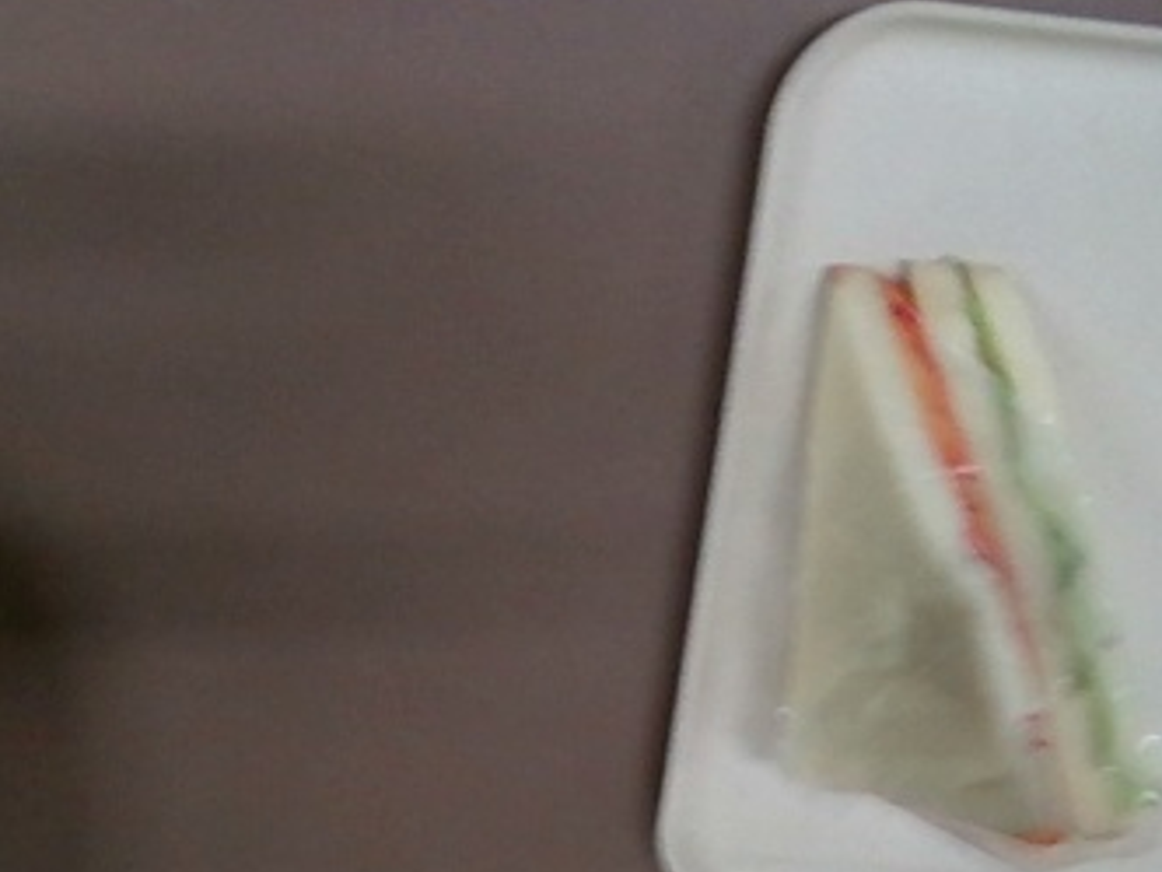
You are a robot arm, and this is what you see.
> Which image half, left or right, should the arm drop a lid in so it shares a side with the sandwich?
right
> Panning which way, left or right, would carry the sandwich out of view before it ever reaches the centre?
left
